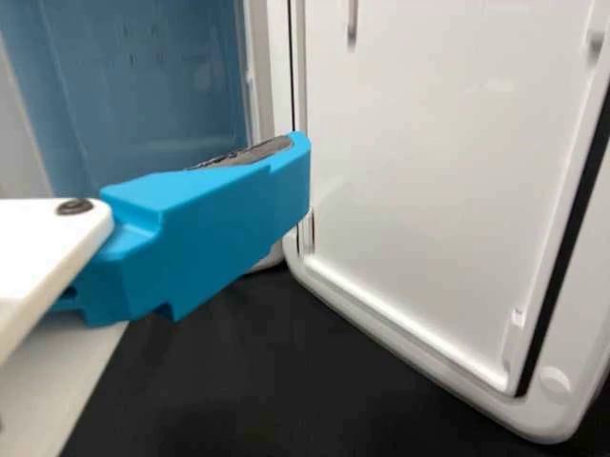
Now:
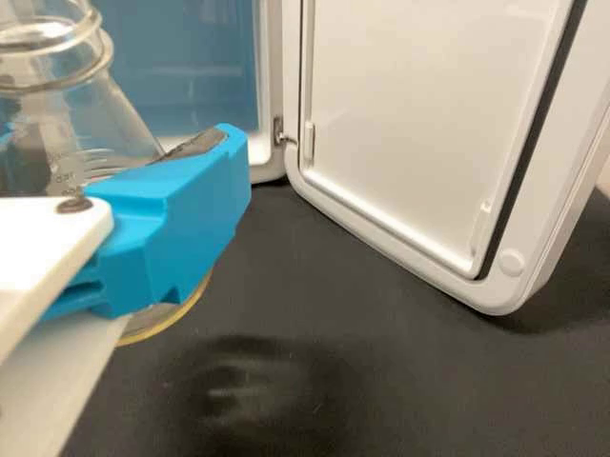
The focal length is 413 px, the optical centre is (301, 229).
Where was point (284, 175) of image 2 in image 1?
[282, 261]
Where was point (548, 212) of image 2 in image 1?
[596, 333]
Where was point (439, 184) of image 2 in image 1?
[459, 287]
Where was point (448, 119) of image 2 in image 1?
[464, 219]
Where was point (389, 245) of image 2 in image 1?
[404, 347]
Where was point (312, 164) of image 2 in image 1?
[312, 251]
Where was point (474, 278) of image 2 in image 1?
[509, 397]
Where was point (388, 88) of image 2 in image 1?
[392, 181]
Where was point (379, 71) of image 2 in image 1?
[382, 164]
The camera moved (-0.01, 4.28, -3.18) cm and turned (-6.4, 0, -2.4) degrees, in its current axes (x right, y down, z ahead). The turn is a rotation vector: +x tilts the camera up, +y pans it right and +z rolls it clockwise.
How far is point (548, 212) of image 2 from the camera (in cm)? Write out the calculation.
In image 1: (596, 333)
Lens distortion: small
With the camera's turn undone = (596, 333) rotated by (6.4, 0, 2.4) degrees = (586, 297)
Disparity in y = 297 − 212 = 85 px
Pixels from centre = 297 − 229 = 68 px
Depth = (focal length × move down − pixels from centre × move ahead) ÷ disparity = (413 × 4.28 − 68 × (-3.18)) ÷ 85 = (1767.64 − (-216.24)) ÷ 85 = 1983.88 ÷ 85 = 23.3 cm
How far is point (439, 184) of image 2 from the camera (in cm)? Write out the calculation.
In image 1: (459, 287)
Lens distortion: small
With the camera's turn undone = (459, 287) rotated by (6.4, 0, 2.4) degrees = (456, 247)
Disparity in y = 247 − 184 = 63 px
Pixels from centre = 247 − 229 = 18 px
Depth = (focal length × move down − pixels from centre × move ahead) ÷ disparity = (413 × 4.28 − 18 × (-3.18)) ÷ 63 = (1767.64 − (-57.24)) ÷ 63 = 1824.88 ÷ 63 = 29.0 cm
